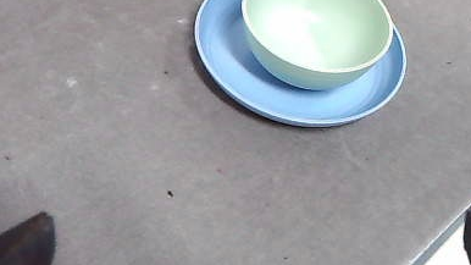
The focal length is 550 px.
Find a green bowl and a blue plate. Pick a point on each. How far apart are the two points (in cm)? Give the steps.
Green bowl: at (319, 27), depth ≈ 55.0 cm
Blue plate: at (232, 64), depth ≈ 50.6 cm
Difference in the image plane ≈ 9.2 cm
Depth difference = 55.0 - 50.6 = 4.4 cm
Straight-line distance = √(difference in the image plane² + depth difference²) = √(9.2² + 4.4²) = 10.2 cm
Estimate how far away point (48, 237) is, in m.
0.121
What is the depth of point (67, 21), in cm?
51.5
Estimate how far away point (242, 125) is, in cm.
47.1
